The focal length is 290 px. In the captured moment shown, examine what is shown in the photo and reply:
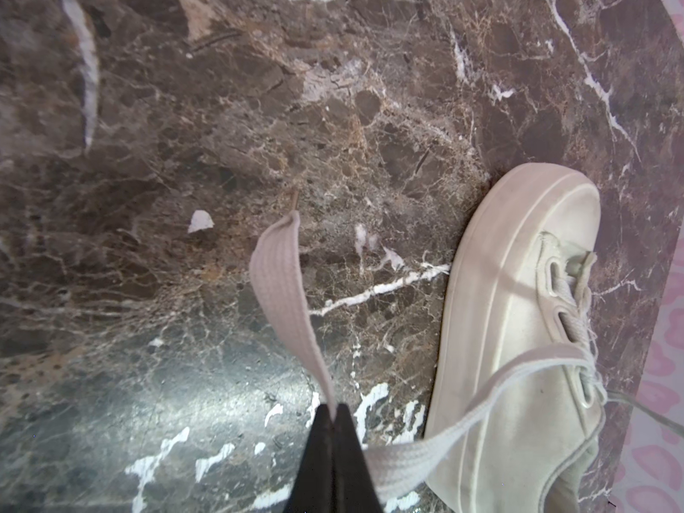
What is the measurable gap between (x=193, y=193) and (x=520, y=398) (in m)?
0.21

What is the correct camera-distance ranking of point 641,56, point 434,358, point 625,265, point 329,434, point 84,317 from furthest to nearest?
point 625,265 > point 641,56 > point 434,358 > point 84,317 > point 329,434

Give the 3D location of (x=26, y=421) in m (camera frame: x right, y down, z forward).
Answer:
(-0.117, 0.057, 0.101)

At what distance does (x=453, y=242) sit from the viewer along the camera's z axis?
8.30 inches

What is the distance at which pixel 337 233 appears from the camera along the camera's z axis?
15.9 centimetres

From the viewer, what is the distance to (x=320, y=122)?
5.66 inches

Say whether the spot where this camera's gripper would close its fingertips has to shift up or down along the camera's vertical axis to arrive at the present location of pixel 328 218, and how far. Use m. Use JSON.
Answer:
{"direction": "up", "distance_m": 0.070}

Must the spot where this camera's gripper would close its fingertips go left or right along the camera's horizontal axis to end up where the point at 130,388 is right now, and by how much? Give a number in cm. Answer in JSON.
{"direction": "left", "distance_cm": 8.4}

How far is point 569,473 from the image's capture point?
19.7 centimetres

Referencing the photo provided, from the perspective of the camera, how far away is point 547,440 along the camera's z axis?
0.570 ft

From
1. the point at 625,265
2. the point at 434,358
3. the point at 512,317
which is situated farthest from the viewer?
the point at 625,265

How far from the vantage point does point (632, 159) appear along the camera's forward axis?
357 millimetres

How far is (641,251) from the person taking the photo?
16.64 inches

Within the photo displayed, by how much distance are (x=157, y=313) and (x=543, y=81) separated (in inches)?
12.15

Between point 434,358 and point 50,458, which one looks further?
point 434,358

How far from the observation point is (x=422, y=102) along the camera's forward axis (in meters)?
0.18

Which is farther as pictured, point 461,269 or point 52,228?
point 461,269

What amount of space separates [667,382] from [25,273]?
2.837 ft

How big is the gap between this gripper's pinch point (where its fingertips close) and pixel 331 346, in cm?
7.4

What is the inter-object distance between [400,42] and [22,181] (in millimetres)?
179

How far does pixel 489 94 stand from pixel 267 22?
6.28 inches

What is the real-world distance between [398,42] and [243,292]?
15.1 cm

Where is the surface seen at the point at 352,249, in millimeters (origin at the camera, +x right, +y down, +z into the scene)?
(6, -4, 166)

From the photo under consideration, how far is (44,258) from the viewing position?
0.10m

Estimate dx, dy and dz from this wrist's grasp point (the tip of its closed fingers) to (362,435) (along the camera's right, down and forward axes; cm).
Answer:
(1.8, 6.1, 9.9)

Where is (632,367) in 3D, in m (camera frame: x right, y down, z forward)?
(0.477, 0.170, 0.495)
